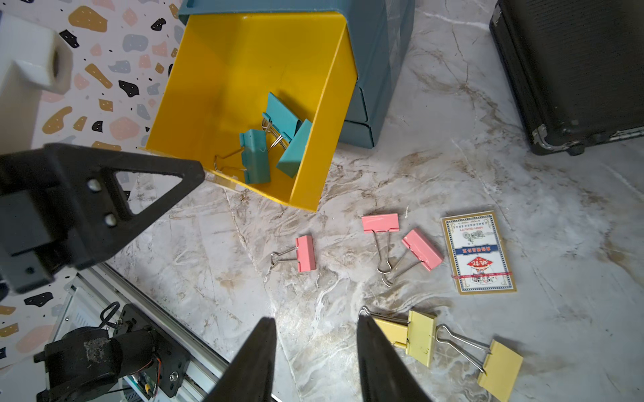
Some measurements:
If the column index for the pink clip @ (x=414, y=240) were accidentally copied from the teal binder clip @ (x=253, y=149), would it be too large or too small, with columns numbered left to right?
too small
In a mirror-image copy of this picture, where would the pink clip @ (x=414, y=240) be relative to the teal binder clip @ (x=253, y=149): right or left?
left
